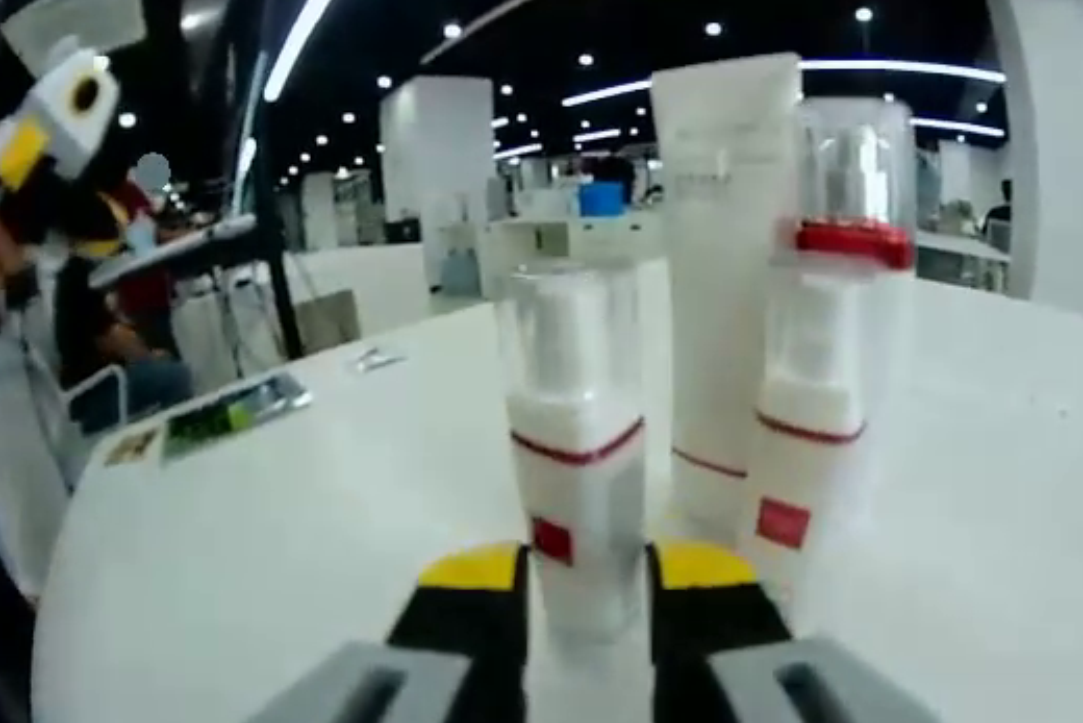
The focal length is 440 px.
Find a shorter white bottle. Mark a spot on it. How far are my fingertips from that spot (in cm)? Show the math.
Where the fingertips would meet: at (624, 528), depth ≈ 12.8 cm
Shorter white bottle: at (573, 396), depth ≈ 9.7 cm
Forward = object depth - fingertip depth = 9.7 - 12.8 = -3.1 cm
Right of the fingertips ≈ -1.4 cm
Down from the fingertips ≈ -4.5 cm
Total distance = sqrt(forward^2 + right^2 + down^2) = sqrt((-3.1)^2 + (-1.4)^2 + (-4.5)^2) = 5.6 cm
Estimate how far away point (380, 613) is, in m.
0.13
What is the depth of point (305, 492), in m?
0.20
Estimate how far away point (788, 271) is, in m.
0.10
